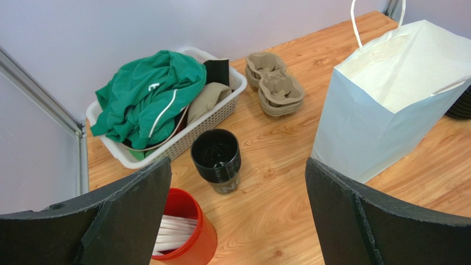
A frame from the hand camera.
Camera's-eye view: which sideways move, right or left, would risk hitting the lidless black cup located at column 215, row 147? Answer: left
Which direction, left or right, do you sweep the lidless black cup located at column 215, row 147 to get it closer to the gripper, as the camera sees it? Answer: right
